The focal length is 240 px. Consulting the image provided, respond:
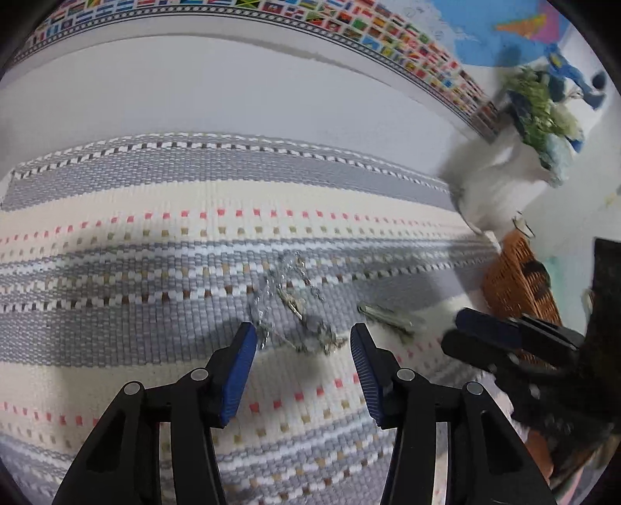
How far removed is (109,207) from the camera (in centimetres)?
12.1

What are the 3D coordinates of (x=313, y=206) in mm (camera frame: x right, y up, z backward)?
(6, 48, -190)

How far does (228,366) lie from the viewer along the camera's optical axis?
0.083m

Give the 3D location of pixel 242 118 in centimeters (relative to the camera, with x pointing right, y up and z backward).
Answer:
(-5.7, 13.3, -18.3)

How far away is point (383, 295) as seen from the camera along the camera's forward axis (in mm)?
176

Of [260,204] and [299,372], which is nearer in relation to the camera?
[299,372]

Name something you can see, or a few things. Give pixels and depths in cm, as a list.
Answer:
- striped woven mat [155, 241]: 12.7 cm
- clip [384, 316]: 16.6 cm

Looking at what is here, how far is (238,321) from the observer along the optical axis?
0.127 metres

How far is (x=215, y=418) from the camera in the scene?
0.203 ft

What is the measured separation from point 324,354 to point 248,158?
0.161 m

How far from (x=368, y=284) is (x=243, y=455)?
14.2 centimetres

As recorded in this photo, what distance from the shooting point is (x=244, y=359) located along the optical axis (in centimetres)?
9.7

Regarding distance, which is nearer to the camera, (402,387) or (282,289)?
(402,387)

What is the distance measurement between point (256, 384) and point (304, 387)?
0.027m

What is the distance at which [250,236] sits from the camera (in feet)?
0.513

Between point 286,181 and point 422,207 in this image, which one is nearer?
point 286,181

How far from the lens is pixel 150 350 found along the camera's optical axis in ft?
0.328

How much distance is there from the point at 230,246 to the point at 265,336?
0.060 metres
